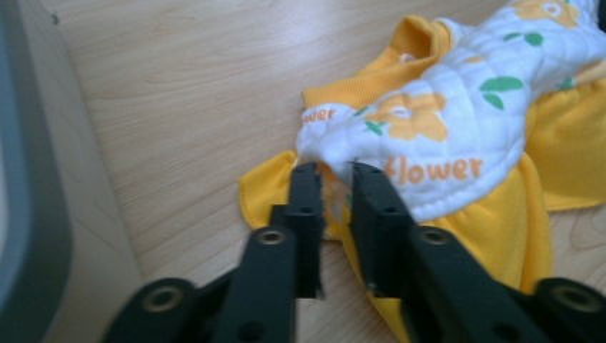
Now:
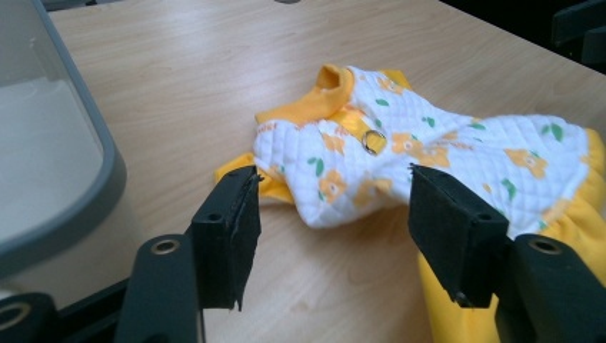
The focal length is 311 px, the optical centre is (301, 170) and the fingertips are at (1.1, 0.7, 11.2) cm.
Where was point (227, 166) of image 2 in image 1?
[258, 172]
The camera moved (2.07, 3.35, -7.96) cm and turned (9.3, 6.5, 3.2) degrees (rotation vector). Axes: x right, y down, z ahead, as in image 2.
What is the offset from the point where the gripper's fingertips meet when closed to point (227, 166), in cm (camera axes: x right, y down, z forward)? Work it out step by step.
Same point in image 1: (258, 172)
Lens distortion: small
With the camera's turn undone = (258, 172) rotated by (-9.3, -6.5, -3.2) degrees = (222, 227)
Shift in y = 227 - 166 = 61 px
Pixels from centre = 227 - 170 = 57 px
Depth = (focal length * move down - pixels from centre * move ahead) / shift = (311 * 3.35 - 57 * (-7.96)) / 61 = (1041.85 - (-453.72)) / 61 = 1495.57 / 61 = 24.5 cm
Right of the camera = (x - centre x) * depth / focal length = (227 - 301) * 24.5 / 311 = -5.8 cm
Down from the camera = (y - centre y) * depth / focal length = (166 - 170) * 24.5 / 311 = -0.3 cm
Offset = (right, down, depth) - fingertips = (-5.8, -0.3, 24.5) - (1.1, 0.7, 11.2) = (-6.9, -1.0, 13.3) cm
Is that point where the fingertips would close? no
